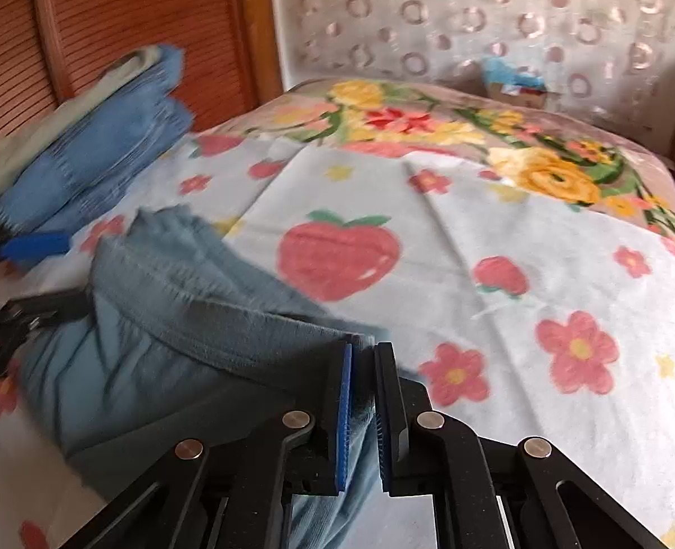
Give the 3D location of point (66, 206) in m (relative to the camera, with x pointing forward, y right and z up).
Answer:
(0.240, -0.237, 0.057)

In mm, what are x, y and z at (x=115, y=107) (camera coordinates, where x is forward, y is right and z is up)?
(241, -196, 142)

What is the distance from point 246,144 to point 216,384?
10.28 inches

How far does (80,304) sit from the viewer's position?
0.180 meters

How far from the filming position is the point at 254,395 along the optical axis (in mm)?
146

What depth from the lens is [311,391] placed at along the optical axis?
0.142 metres

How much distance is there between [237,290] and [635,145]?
1528 millimetres

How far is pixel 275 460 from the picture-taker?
0.068m

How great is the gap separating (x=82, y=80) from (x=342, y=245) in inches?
32.04

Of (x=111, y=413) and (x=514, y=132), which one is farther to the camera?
(x=514, y=132)

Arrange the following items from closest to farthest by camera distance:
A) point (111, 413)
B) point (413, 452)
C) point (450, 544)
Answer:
point (450, 544) → point (413, 452) → point (111, 413)

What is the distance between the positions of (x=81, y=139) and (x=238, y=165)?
0.149m

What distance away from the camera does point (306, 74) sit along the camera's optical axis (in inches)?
78.83

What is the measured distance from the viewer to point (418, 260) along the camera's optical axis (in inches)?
8.05

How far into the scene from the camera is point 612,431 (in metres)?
0.117

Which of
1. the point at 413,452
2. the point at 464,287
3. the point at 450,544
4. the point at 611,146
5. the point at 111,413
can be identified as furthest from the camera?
the point at 611,146

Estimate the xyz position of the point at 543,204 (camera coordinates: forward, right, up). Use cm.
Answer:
(23.3, 15.4, 5.2)

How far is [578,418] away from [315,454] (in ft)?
0.418

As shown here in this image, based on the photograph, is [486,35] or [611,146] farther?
[486,35]

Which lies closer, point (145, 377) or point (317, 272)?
point (145, 377)

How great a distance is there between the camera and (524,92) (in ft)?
4.479

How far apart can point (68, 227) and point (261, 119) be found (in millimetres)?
985

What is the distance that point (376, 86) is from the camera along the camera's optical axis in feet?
4.210
